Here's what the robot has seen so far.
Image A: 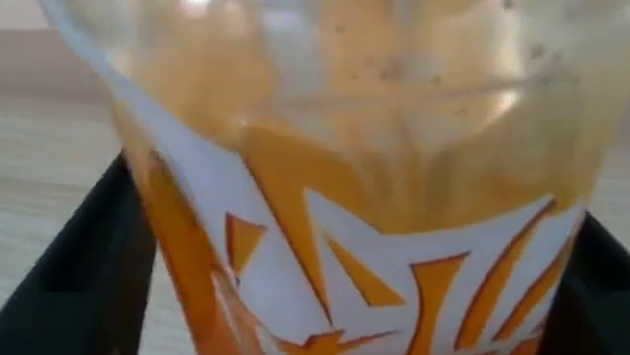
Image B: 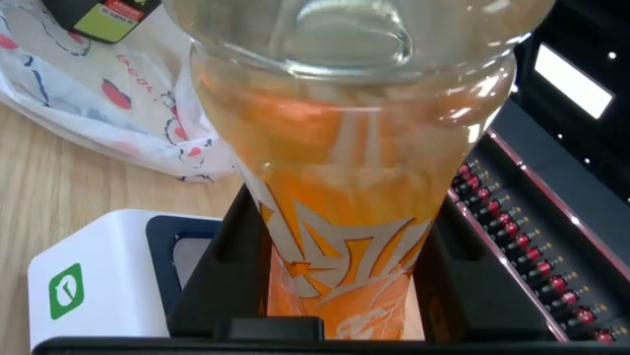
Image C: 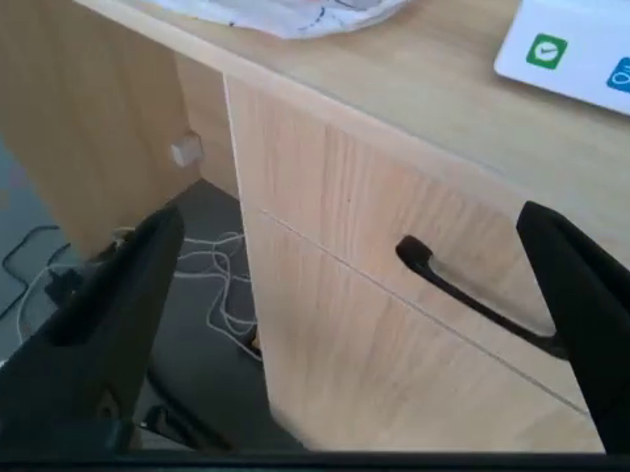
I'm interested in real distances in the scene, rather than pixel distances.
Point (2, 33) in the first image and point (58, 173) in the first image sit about 11.5 inches from each other.
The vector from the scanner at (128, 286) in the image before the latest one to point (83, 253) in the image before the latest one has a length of 1.0 inches.
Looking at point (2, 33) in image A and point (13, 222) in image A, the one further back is point (2, 33) in image A.
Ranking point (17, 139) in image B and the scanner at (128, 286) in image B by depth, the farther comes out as point (17, 139) in image B.
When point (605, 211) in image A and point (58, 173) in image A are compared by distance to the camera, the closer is point (605, 211) in image A.
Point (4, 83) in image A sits 14.3 inches from the camera.
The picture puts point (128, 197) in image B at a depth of 7.9 inches.
